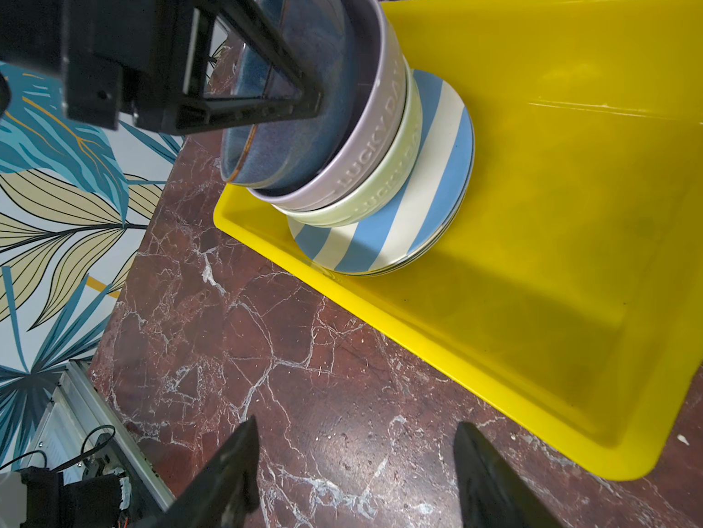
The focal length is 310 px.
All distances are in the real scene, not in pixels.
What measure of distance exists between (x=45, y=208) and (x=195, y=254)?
0.924 feet

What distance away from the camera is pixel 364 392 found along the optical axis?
303 millimetres

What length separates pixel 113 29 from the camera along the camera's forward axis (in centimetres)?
9.3

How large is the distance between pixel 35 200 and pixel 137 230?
15.9 centimetres

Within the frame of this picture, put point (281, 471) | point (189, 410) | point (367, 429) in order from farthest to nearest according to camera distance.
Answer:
point (189, 410), point (281, 471), point (367, 429)

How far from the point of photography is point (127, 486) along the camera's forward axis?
0.419 m

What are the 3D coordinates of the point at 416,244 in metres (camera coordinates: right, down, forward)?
(0.054, -0.015, 0.258)

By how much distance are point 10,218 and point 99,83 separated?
62.0 cm

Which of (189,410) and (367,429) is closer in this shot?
(367,429)

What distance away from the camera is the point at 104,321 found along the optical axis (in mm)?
642

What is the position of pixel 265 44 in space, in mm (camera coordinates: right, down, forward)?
(-39, -94, 140)

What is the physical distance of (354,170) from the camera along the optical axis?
205 mm

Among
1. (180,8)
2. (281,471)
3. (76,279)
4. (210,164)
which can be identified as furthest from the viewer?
(76,279)

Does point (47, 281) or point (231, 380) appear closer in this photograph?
point (231, 380)

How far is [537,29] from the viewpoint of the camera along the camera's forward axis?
219mm

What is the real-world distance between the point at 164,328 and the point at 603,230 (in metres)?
0.560

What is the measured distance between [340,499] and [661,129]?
0.392 m

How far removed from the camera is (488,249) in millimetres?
273

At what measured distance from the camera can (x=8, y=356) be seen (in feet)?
1.772

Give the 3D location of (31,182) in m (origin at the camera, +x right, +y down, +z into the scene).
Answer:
(-0.522, -0.124, 0.503)

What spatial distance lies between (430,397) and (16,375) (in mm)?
729

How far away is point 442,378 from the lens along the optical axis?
0.892ft

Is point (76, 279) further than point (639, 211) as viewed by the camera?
Yes
